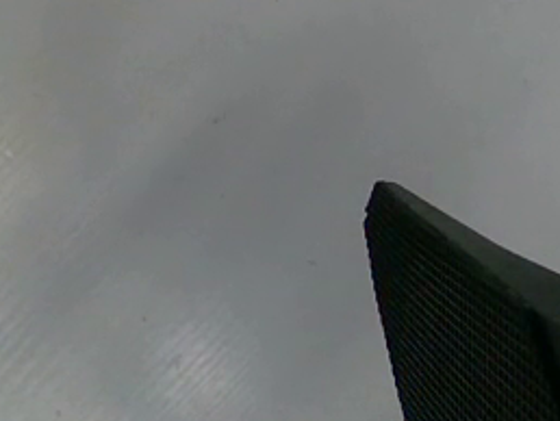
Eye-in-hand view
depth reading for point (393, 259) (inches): 5.5
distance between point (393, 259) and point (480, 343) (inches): 1.4
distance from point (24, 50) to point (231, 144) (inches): 4.0
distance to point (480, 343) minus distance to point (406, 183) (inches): -11.9
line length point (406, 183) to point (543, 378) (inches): 12.7
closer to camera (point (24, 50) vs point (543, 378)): point (543, 378)
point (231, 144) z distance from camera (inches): 15.2
